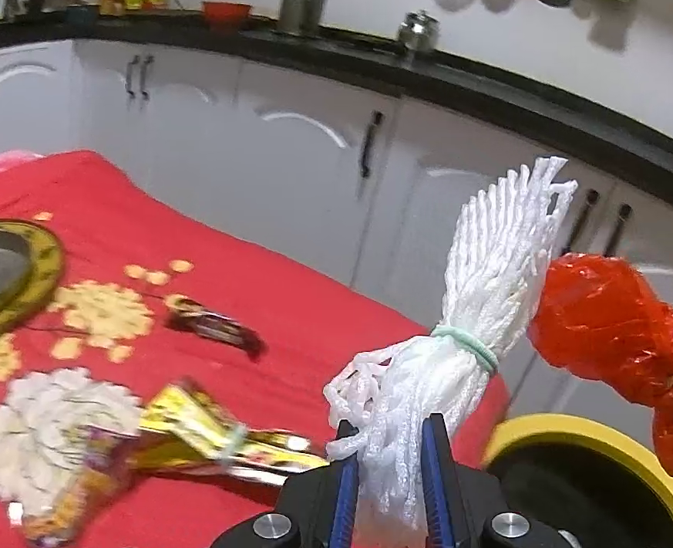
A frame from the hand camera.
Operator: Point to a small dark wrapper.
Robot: column 217, row 327
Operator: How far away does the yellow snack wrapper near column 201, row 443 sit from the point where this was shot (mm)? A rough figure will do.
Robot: roughly 229 mm
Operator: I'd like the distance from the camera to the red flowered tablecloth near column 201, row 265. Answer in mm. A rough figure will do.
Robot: roughly 406 mm
